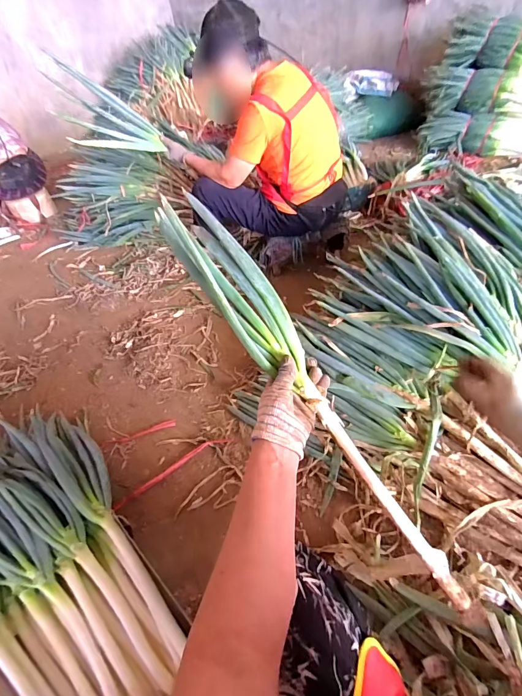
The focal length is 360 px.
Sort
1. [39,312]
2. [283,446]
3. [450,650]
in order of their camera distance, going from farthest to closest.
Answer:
[39,312]
[450,650]
[283,446]

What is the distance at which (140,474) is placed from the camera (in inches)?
39.49

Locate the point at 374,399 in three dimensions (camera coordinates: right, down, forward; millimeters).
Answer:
(298, 134, 934)

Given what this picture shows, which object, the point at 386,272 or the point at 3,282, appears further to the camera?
the point at 3,282

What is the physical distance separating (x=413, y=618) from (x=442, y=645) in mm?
55

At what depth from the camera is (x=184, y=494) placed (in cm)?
94.6

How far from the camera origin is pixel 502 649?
622mm

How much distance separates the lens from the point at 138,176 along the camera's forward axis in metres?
2.022

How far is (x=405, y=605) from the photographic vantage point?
695 millimetres

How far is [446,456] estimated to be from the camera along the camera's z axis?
0.853 meters

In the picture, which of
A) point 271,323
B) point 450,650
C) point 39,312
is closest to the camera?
point 271,323

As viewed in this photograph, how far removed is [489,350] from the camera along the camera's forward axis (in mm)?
853

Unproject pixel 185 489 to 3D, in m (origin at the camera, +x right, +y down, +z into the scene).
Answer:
(-0.201, 0.381, 0.955)

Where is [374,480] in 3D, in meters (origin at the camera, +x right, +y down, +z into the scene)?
(0.159, 0.187, 0.501)

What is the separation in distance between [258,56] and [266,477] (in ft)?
4.622

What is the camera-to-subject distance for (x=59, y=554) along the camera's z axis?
2.514 ft

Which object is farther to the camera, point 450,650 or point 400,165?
point 400,165

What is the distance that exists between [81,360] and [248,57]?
1.249 meters

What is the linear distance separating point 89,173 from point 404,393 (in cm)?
217.3

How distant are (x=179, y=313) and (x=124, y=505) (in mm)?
808

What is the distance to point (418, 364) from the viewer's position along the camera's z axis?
0.951 metres

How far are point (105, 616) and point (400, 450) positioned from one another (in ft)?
2.435

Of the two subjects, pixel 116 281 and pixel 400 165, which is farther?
pixel 400 165
